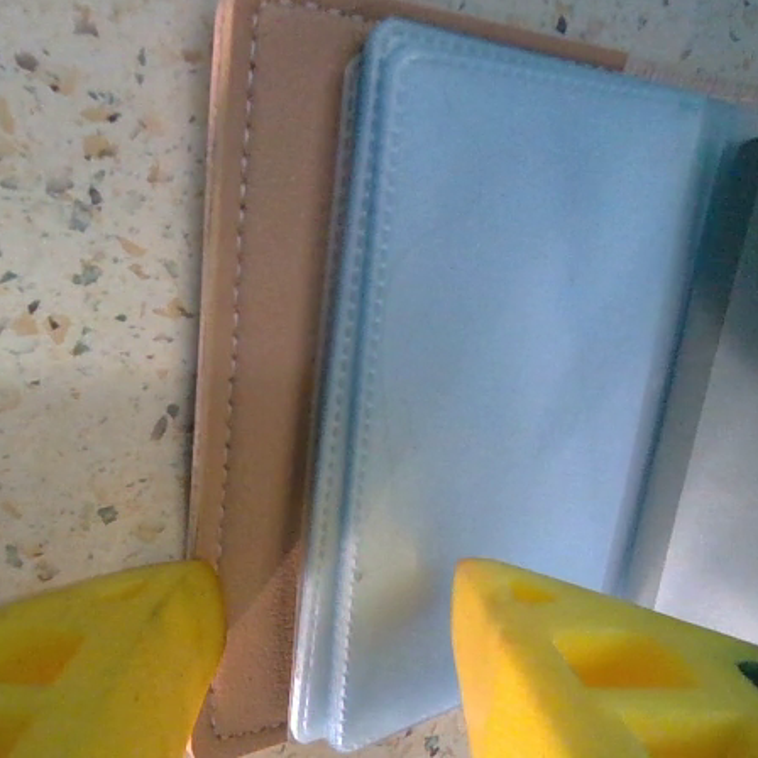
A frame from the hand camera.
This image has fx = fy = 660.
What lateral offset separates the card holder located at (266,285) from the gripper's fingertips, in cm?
Left by 0.7 cm.
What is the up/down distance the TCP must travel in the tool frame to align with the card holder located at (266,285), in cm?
Up by 4.4 cm.
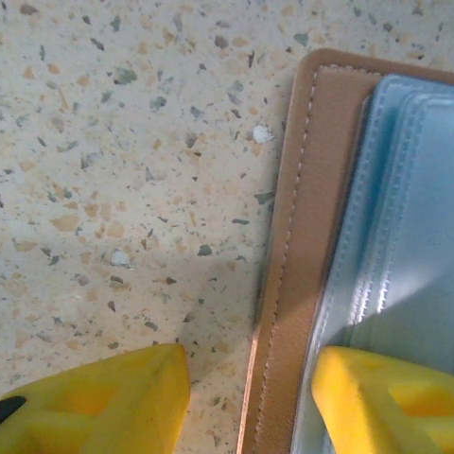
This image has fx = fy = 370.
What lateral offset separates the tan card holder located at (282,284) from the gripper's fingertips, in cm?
Right by 0.6 cm.
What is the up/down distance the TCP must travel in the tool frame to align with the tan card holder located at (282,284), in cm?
Up by 2.4 cm.
